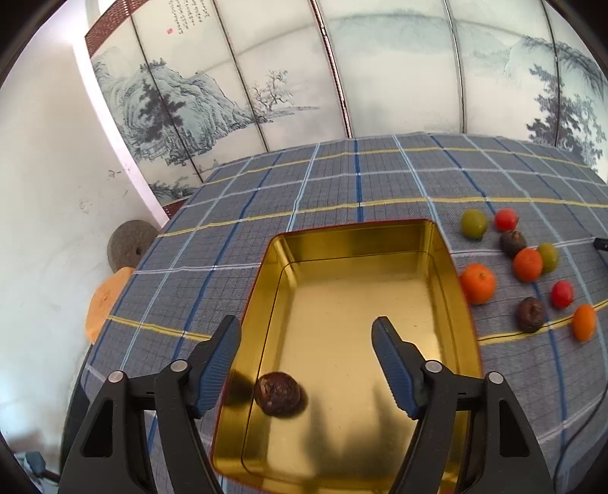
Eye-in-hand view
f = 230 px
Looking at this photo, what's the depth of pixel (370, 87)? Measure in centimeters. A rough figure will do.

67

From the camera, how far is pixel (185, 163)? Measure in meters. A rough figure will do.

1.24

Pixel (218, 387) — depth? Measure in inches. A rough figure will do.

3

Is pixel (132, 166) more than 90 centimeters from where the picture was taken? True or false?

True.

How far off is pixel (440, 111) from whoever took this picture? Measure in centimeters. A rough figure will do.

67

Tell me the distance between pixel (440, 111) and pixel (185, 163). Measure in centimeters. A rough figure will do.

140

